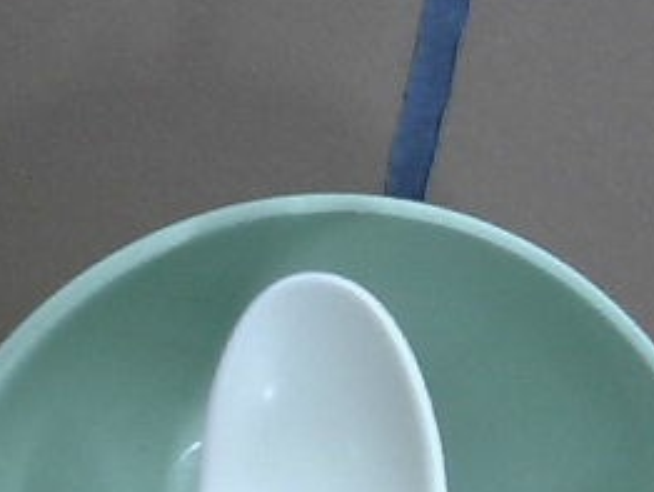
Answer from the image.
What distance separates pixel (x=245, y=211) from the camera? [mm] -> 178
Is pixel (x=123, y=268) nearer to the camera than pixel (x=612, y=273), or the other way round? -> pixel (x=123, y=268)
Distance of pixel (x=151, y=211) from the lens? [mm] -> 229
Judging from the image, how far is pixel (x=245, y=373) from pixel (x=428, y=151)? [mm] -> 85
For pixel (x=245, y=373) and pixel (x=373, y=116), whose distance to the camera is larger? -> pixel (x=373, y=116)
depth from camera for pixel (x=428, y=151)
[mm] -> 242
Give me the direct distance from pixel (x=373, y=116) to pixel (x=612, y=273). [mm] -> 61
